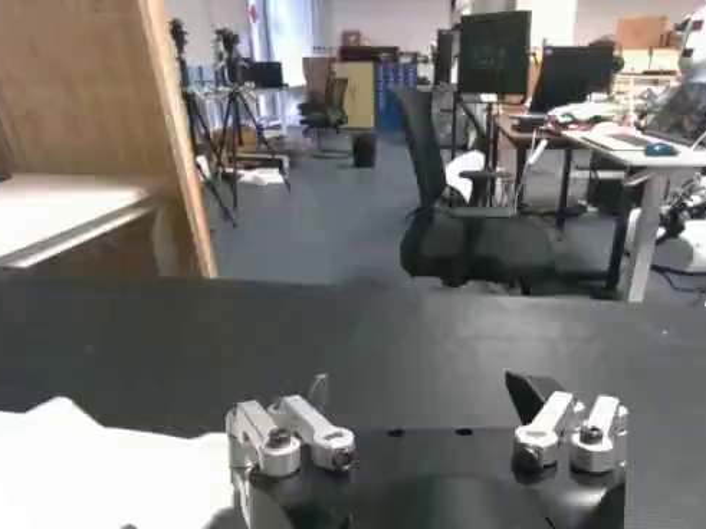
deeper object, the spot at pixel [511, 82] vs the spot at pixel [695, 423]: the spot at pixel [511, 82]
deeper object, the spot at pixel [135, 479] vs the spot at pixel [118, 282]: the spot at pixel [118, 282]
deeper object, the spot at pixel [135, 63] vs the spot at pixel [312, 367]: the spot at pixel [135, 63]
